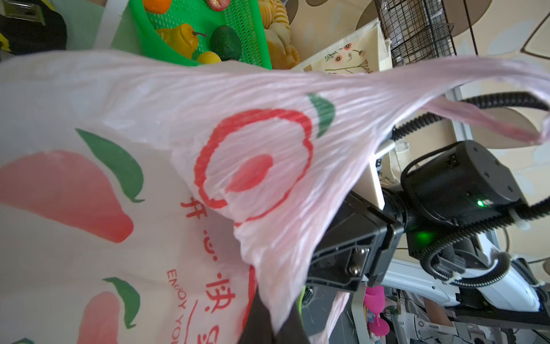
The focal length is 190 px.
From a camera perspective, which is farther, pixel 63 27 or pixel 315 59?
pixel 315 59

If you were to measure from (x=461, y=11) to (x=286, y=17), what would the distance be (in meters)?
0.474

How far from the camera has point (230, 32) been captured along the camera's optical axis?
40.0cm

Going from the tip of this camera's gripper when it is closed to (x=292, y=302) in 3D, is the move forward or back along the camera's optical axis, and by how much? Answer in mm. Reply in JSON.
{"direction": "back", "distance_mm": 21}

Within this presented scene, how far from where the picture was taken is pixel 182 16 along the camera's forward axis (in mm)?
383

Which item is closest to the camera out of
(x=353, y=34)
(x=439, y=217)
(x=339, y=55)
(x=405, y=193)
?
(x=439, y=217)

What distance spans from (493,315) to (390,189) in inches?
12.91

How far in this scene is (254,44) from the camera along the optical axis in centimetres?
43.2

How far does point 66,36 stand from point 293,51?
1.853 feet

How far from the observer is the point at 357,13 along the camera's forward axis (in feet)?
1.912

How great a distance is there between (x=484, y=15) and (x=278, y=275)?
0.703 m

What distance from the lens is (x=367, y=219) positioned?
0.152m

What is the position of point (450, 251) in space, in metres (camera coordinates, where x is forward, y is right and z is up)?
(0.212, 0.195, -0.082)

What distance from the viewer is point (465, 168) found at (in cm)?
15.7

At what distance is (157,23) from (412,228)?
1.600 ft

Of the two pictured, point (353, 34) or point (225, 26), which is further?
point (225, 26)

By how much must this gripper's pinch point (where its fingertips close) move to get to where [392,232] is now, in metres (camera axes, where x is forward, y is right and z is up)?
(0.057, 0.093, 0.006)

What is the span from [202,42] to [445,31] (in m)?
0.570

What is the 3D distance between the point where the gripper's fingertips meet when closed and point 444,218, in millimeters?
183

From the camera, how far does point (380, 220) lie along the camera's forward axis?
0.154 m

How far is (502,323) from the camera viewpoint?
1.059 ft

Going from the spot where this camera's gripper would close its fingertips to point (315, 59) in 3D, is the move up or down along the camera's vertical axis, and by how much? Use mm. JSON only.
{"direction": "up", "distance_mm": 255}

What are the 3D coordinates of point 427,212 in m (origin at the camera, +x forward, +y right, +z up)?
(0.189, 0.151, -0.037)

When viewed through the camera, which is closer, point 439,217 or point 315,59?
point 439,217

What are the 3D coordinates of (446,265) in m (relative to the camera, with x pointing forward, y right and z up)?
(0.213, 0.191, -0.097)

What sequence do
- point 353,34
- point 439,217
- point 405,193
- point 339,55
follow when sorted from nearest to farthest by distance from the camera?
point 439,217 → point 405,193 → point 353,34 → point 339,55

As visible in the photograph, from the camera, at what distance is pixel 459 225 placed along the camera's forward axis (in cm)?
18.0
